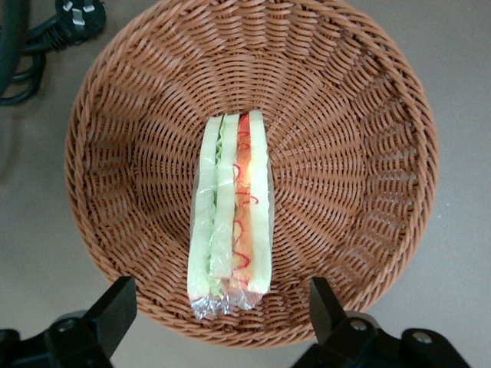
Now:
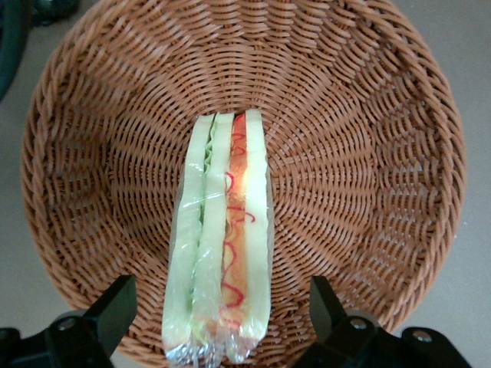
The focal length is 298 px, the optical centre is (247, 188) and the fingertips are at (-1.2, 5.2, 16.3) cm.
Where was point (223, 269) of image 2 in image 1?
[234, 241]
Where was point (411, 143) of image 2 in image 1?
[393, 135]
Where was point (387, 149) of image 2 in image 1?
[374, 141]
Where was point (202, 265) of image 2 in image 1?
[216, 237]
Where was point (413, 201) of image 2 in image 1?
[396, 185]
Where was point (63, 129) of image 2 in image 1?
[97, 132]
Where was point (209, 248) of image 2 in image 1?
[222, 224]
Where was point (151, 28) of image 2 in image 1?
[167, 45]
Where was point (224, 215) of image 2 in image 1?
[233, 198]
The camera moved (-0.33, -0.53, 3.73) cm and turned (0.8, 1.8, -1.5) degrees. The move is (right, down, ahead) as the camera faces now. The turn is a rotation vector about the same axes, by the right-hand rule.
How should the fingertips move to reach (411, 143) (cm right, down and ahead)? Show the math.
In image 1: (393, 135)
Lens distortion: small
Corrected for the turn = (393, 135) rotated by (-0.8, -1.8, 1.5) degrees = (383, 144)
Shift in x = 383 - 411 = -28 px
Pixels from centre = 383 - 247 = 136 px
Depth = (focal length * move right - pixels from centre * move ahead) / shift = (298 * (-0.33) - 136 * 3.73) / (-28) = (-98.34 - 507.28) / (-28) = -605.62 / (-28) = 21.6 cm
Right of the camera = (x - centre x) * depth / focal length = (411 - 247) * 21.6 / 298 = 11.9 cm
Down from the camera = (y - centre y) * depth / focal length = (143 - 188) * 21.6 / 298 = -3.3 cm
From the fingertips = (right, down, depth) - fingertips = (11.9, -3.3, 21.6) - (-1.2, 5.2, 16.3) = (13.1, -8.5, 5.3) cm
If I closed now, would that point be between the fingertips? no
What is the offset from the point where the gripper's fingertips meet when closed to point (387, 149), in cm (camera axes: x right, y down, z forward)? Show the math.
In image 1: (374, 141)
Lens distortion: small
Corrected for the turn = (374, 141) rotated by (-0.8, -1.8, 1.5) degrees = (364, 149)
Shift in x = 364 - 387 = -23 px
Pixels from centre = 364 - 247 = 117 px
Depth = (focal length * move right - pixels from centre * move ahead) / shift = (298 * (-0.33) - 117 * 3.73) / (-23) = (-98.34 - 436.41) / (-23) = -534.75 / (-23) = 23.2 cm
Right of the camera = (x - centre x) * depth / focal length = (387 - 247) * 23.2 / 298 = 10.9 cm
Down from the camera = (y - centre y) * depth / focal length = (149 - 188) * 23.2 / 298 = -3.0 cm
From the fingertips = (right, down, depth) - fingertips = (10.9, -3.0, 23.2) - (-1.2, 5.2, 16.3) = (12.1, -8.2, 6.9) cm
If I closed now, would that point be between the fingertips? no
